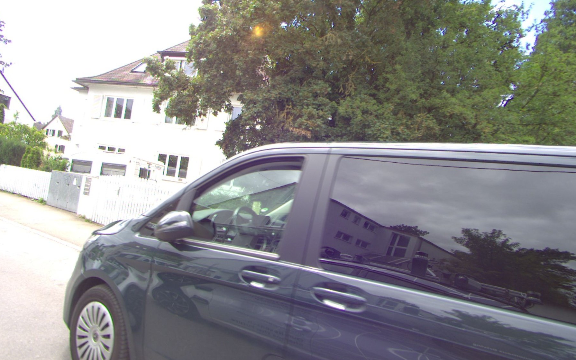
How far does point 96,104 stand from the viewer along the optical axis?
63.7 feet

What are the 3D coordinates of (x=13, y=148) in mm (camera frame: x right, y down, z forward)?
(-11189, -1237, 12778)

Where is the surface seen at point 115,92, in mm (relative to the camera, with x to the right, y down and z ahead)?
(-10464, -5113, 19257)

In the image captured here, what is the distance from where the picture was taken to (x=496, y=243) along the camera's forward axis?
133 cm

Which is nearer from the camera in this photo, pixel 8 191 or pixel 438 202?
pixel 438 202

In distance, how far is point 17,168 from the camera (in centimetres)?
1244

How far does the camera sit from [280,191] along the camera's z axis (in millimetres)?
3404

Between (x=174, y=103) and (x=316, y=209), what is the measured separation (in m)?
6.65

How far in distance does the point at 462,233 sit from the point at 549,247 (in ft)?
0.96

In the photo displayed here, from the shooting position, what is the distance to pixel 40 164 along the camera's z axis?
1244cm

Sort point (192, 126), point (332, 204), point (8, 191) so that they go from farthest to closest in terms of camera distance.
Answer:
point (8, 191) > point (192, 126) > point (332, 204)

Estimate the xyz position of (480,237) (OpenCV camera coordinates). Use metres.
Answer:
(0.82, 0.24, 1.37)

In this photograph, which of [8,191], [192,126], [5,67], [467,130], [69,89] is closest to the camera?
[467,130]

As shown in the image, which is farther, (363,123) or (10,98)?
(10,98)

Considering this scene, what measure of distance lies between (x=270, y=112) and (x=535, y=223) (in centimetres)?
533

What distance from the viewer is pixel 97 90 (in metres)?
19.6

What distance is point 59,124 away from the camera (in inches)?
2440

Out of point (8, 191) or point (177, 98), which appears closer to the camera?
point (177, 98)

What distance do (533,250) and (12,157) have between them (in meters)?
17.0

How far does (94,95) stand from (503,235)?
22890 millimetres

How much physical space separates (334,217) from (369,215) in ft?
0.70

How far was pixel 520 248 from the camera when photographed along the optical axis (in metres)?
1.23

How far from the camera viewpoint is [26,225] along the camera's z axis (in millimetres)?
7519
